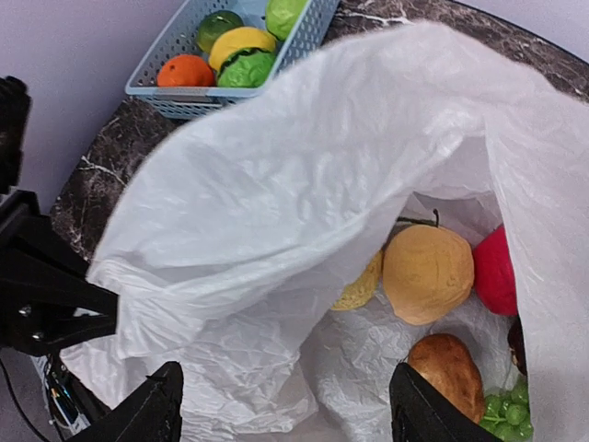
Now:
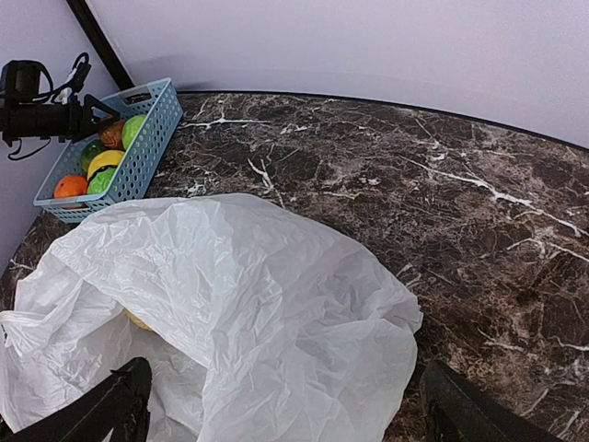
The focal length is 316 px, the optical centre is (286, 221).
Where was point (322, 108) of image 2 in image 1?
[532, 47]
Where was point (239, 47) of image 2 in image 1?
out of view
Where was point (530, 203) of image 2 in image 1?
out of view
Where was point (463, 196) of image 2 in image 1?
out of view
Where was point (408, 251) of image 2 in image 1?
out of view
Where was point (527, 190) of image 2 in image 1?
out of view
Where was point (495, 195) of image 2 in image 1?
out of view
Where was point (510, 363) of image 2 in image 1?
out of view
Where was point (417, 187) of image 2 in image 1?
out of view
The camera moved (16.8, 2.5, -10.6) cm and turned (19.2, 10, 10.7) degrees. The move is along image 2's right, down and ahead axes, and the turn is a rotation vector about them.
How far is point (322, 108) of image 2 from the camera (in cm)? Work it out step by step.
In image 1: (532, 47)
Lens distortion: too large to triangulate
Depth by eye ≈ 50.9 cm
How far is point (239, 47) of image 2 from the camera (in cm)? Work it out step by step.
In image 1: out of view, so can't triangulate
Depth by eye ≈ 53.5 cm
